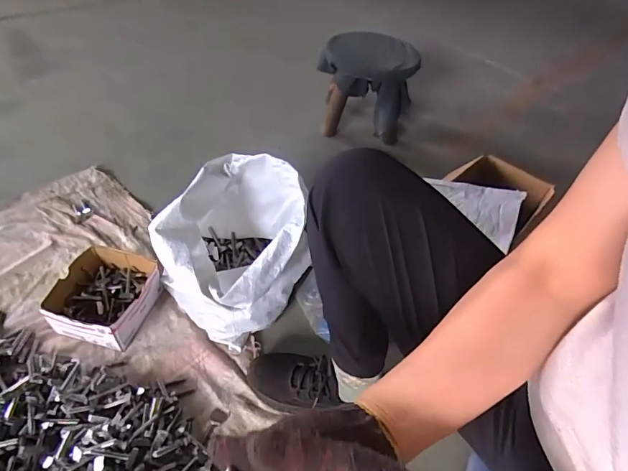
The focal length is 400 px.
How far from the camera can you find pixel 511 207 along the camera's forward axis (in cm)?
72.7

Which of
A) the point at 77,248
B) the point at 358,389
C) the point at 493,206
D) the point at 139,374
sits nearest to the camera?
the point at 358,389

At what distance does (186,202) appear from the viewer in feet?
2.043

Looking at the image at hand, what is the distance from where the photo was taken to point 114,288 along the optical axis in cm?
72.9

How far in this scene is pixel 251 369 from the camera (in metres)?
0.657

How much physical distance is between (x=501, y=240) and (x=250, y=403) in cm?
50.8

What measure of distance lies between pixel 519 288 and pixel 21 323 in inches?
30.91

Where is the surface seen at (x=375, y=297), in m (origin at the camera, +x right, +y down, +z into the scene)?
(0.070, 0.070, 0.453)

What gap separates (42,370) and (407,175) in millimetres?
629

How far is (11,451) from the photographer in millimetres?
539

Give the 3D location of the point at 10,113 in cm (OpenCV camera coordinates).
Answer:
(-116.2, -46.6, 153.1)

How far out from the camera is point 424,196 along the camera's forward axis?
0.453 m

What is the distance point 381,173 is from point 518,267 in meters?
0.179

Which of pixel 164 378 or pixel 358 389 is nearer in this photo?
pixel 358 389

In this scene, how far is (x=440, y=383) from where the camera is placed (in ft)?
0.989

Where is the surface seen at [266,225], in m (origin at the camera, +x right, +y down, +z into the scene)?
(-0.083, -0.018, 0.704)

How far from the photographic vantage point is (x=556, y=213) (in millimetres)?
302

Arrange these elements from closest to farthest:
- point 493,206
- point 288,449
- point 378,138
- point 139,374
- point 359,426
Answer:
1. point 288,449
2. point 359,426
3. point 139,374
4. point 493,206
5. point 378,138

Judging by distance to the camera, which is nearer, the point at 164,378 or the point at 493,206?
the point at 164,378

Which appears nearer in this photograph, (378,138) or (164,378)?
(164,378)

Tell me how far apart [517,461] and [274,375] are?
15.21 inches

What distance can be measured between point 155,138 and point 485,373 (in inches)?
49.00

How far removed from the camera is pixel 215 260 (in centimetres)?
75.8
